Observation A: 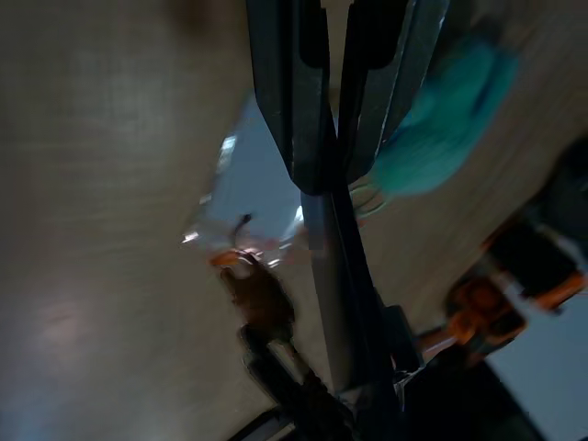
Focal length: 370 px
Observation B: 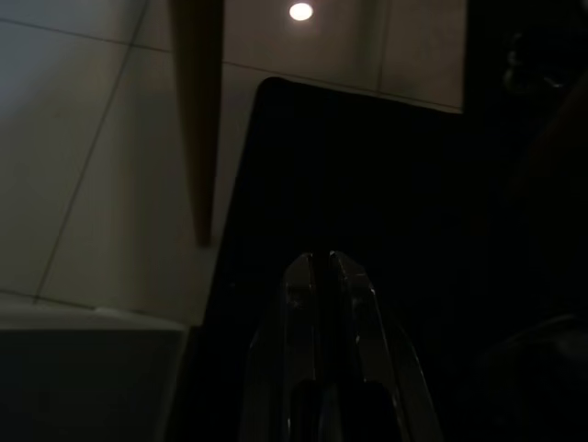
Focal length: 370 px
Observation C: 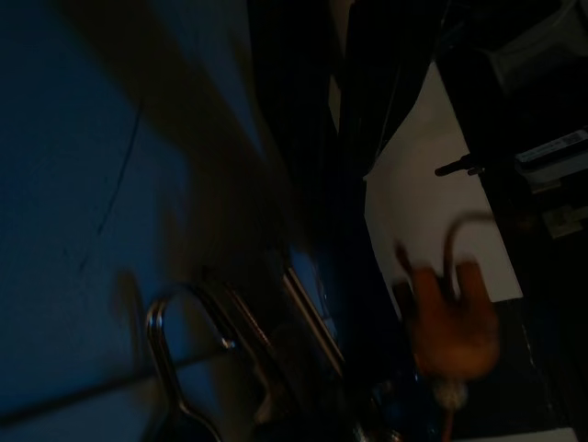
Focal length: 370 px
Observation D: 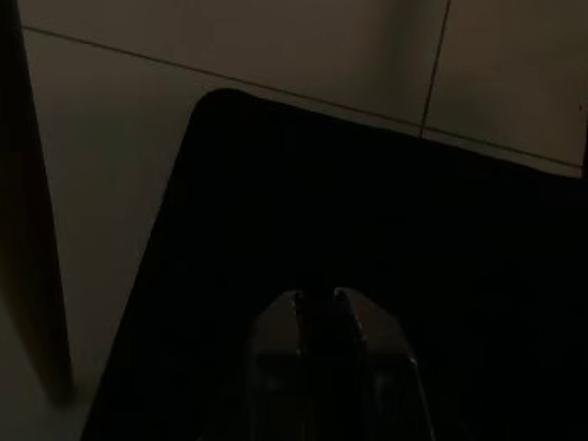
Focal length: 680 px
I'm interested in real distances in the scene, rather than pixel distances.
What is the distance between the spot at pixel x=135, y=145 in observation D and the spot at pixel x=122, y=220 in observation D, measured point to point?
96 millimeters
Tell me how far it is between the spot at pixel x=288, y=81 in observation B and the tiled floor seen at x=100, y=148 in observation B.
431 millimeters
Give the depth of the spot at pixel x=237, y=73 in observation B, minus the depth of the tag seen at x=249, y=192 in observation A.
637 millimeters
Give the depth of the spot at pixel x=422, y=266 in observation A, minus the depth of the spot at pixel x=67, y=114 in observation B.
-371 millimeters
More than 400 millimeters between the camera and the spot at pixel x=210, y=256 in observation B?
yes
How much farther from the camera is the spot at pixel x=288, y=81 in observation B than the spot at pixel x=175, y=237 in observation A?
644 millimeters
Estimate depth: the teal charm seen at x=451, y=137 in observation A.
207 millimeters
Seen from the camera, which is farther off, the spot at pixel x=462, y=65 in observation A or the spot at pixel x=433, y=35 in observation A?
the spot at pixel x=462, y=65 in observation A
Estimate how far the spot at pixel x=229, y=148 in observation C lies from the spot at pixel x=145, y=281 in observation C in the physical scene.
64 millimeters
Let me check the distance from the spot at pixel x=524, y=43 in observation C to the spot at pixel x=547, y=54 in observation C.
13 millimeters
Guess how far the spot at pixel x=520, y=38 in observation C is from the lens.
172 millimeters
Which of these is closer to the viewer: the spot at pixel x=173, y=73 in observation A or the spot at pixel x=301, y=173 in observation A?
the spot at pixel x=301, y=173 in observation A
